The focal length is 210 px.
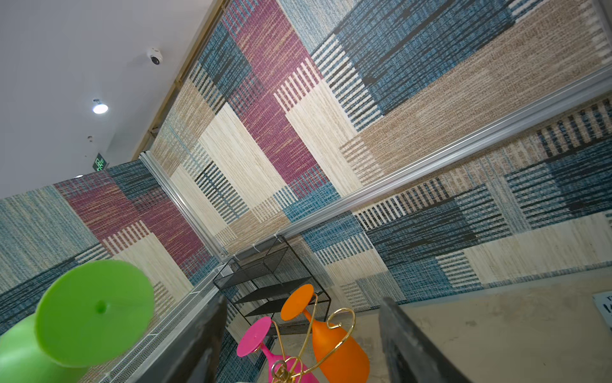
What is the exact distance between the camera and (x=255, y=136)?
0.670 metres

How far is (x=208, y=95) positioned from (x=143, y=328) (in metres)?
0.636

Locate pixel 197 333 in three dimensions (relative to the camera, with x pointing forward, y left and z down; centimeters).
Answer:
(7.2, 3.5, 4.5)

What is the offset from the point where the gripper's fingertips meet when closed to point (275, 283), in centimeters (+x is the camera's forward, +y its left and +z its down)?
(84.1, 11.7, 33.4)

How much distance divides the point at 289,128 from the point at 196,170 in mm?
446

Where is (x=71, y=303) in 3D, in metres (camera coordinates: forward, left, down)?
(0.161, 0.173, 0.080)

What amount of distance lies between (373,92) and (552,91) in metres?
0.320

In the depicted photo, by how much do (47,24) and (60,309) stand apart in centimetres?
206.5

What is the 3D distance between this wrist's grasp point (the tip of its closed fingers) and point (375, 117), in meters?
0.516

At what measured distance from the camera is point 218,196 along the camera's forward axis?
33.45 inches

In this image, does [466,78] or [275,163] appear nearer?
[466,78]

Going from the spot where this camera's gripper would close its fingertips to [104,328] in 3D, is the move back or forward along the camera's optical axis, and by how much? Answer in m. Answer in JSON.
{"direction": "forward", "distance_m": 0.075}

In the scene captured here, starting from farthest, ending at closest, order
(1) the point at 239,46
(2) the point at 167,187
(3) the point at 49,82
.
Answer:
(3) the point at 49,82 > (2) the point at 167,187 > (1) the point at 239,46

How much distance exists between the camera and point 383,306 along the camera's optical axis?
91mm

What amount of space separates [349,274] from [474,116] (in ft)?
1.839

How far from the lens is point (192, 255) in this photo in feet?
2.976

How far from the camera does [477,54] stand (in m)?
0.417

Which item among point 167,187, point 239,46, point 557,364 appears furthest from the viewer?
point 167,187

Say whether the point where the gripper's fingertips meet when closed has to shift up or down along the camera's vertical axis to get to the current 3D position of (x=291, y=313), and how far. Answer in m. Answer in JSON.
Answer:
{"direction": "down", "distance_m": 0.154}

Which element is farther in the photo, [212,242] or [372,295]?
[212,242]

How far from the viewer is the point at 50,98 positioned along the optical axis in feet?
5.563

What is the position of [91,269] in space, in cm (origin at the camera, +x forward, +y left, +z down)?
(17.9, 17.6, 6.2)

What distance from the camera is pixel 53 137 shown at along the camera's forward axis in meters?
2.003

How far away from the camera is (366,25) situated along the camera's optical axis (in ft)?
1.509

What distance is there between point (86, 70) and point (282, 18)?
2.094m

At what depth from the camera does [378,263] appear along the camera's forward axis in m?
0.699

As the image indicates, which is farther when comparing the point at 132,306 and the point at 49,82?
the point at 49,82
